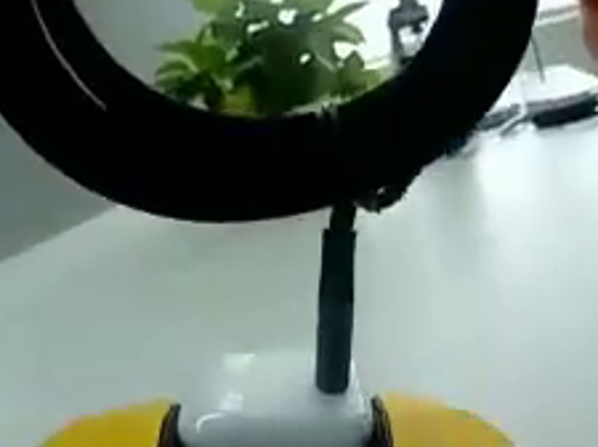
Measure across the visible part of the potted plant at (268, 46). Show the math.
True size ≈ 30.8 cm
Endpoints: (164, 50), (361, 43)
Apparent size = √((361 - 164)² + (50 - 43)²) = 197 px
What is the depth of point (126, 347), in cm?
42.4
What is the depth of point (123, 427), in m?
0.093
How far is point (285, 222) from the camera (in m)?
0.701
